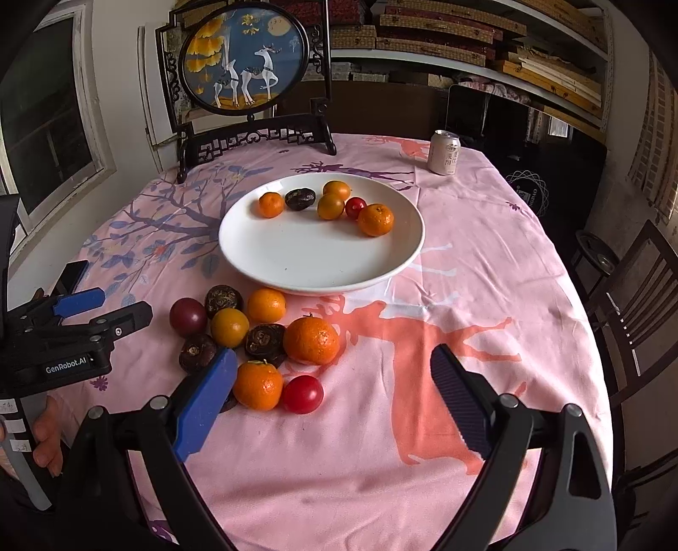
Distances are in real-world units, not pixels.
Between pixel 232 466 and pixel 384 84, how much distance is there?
1.351 metres

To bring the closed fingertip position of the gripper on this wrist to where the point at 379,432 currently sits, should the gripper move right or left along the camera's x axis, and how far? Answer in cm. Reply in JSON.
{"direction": "right", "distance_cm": 3.3}

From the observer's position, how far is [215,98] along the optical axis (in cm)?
45.9

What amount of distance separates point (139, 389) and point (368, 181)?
41.2 centimetres

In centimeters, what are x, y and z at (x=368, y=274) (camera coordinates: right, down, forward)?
(3.5, -0.3, 28.2)

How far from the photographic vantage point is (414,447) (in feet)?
0.531

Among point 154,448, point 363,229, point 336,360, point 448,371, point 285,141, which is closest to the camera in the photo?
point 154,448

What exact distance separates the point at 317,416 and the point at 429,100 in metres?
1.280

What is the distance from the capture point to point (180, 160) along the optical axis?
0.506m

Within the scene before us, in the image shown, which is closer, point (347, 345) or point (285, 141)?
point (347, 345)

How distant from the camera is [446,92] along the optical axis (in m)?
0.904

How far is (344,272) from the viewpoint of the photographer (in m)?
0.286

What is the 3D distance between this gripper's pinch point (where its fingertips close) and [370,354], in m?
0.102

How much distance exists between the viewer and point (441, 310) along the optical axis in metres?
0.249

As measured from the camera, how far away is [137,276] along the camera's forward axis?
0.292 meters

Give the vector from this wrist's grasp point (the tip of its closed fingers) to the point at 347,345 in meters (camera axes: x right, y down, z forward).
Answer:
(0.010, 0.025, 0.101)

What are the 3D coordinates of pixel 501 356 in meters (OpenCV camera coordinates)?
(0.157, 0.075, 0.202)

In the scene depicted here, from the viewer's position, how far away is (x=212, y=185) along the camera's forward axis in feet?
1.573

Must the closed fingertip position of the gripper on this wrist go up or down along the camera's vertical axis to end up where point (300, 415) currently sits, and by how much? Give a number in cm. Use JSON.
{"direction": "down", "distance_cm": 7.3}

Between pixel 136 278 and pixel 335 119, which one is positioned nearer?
pixel 136 278

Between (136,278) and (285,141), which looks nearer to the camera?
(136,278)

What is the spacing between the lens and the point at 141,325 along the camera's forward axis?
0.143m

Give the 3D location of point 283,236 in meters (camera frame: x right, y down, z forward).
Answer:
(-0.068, -0.053, 0.334)

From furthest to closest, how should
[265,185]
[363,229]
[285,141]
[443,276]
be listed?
[285,141], [265,185], [363,229], [443,276]

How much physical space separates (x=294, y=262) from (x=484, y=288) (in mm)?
226

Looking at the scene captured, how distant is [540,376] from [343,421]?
0.190 m

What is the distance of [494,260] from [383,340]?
0.196 m
